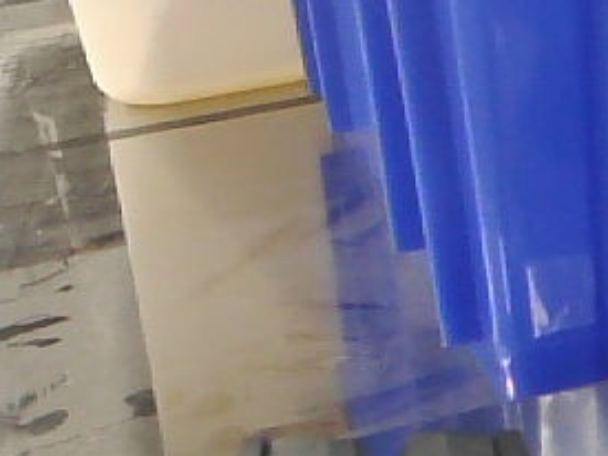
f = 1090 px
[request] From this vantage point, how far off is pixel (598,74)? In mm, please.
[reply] Close to 229 mm.
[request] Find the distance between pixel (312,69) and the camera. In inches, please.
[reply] 20.4 in or so.
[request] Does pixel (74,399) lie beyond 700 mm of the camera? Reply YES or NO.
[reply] NO
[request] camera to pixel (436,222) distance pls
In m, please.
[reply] It's 0.268 m away.
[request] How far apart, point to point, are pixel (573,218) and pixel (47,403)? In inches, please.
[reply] Around 6.7 in, point to point.
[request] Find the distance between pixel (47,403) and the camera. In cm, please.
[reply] 32.9 cm, roughly.
